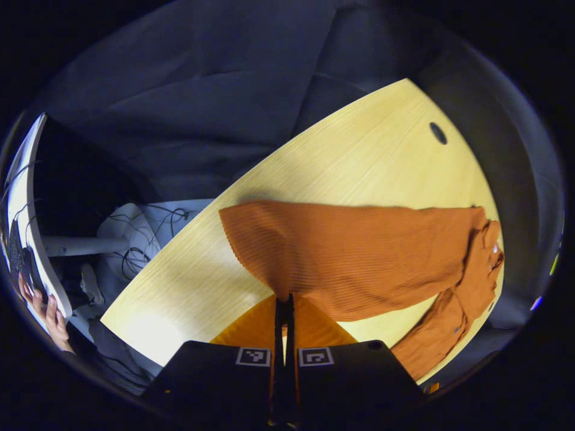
Query: Estimate how far from the lens the spot at (307, 251) is.
Result: I'd estimate 16.5 centimeters.
Query: Estimate how far from the lens the spot at (241, 273) is.
Result: I'd estimate 15.9 centimeters.
Query: Estimate how far from the lens the spot at (287, 303) is.
Result: I'd estimate 12.3 centimeters.
Query: Estimate how far from the lens the spot at (308, 285) is.
Result: I'd estimate 15.7 centimeters.
Query: Estimate how far from the lens the spot at (190, 228) is.
Result: I'd estimate 15.4 centimeters.
